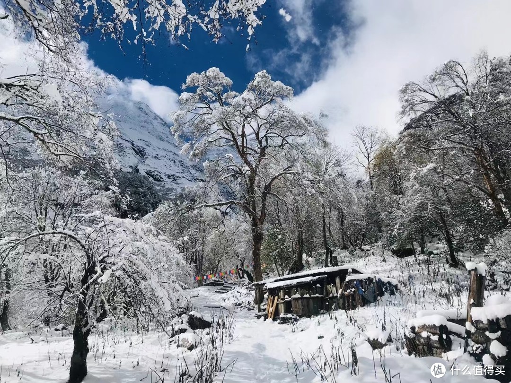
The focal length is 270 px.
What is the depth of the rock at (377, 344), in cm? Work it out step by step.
Edges: (367, 341), (387, 344)
Real span ≈ 34.2 cm
Span in the image = √((387 − 367)² + (344 − 341)²) = 20 px
Depth = focal length × real span / span in the image = 270 × 34.2 / 20 = 461.7 cm
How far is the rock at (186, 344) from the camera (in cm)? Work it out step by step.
Edges: (178, 340), (195, 346)
Real span ≈ 40.0 cm
Span in the image = √((195 − 178)² + (346 − 340)²) = 18 px
Depth = focal length × real span / span in the image = 270 × 40.0 / 18 = 600.0 cm
